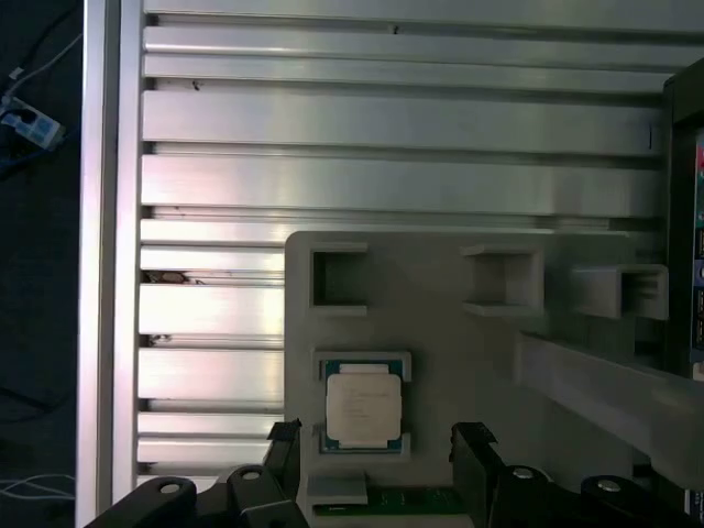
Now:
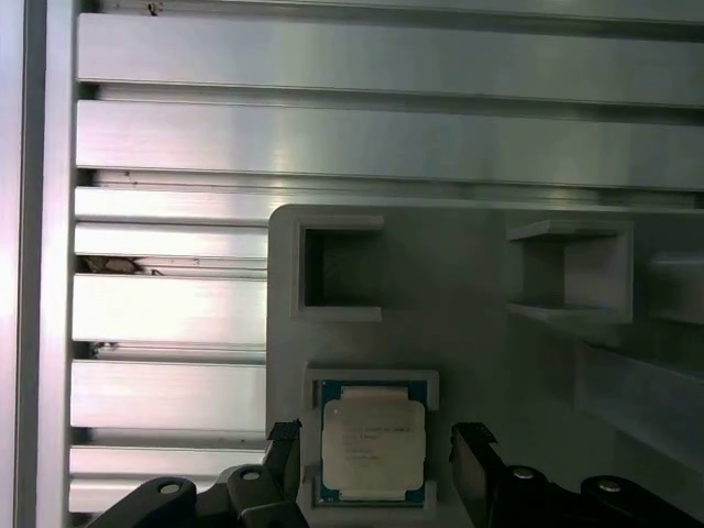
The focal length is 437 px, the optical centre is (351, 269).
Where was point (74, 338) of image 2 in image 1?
[140, 332]
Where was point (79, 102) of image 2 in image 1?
[143, 156]
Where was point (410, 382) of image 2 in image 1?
[390, 360]
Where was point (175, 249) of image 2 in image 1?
[214, 264]
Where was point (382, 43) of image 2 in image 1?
[367, 109]
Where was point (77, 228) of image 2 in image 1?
[142, 249]
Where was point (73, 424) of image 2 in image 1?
[140, 396]
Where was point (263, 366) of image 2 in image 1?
[282, 351]
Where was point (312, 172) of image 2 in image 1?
[316, 206]
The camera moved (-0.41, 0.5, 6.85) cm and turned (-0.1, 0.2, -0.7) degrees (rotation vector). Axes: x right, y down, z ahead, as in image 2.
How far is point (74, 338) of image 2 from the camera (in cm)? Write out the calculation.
In image 1: (140, 332)
Lens distortion: small
With the camera's turn undone = (140, 332) rotated by (0.1, -0.2, 0.7) degrees = (137, 329)
Parallax in x = 137 - 74 = 63 px
Pixels from centre = 137 - 351 = -214 px
Depth = (focal length × move right - pixels from centre × move ahead) / parallax = (437 × (-0.41) - (-214) × 6.85) / 63 = (-179.17 - (-1465.9)) / 63 = 1286.73 / 63 = 20.4 cm
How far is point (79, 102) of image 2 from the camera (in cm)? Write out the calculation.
In image 1: (143, 156)
Lens distortion: small
With the camera's turn undone = (143, 156) rotated by (0.1, -0.2, 0.7) degrees = (142, 152)
Parallax in x = 142 - 79 = 63 px
Pixels from centre = 142 - 351 = -209 px
Depth = (focal length × move right - pixels from centre × move ahead) / parallax = (437 × (-0.41) - (-209) × 6.85) / 63 = (-179.17 - (-1431.65)) / 63 = 1252.48 / 63 = 19.9 cm
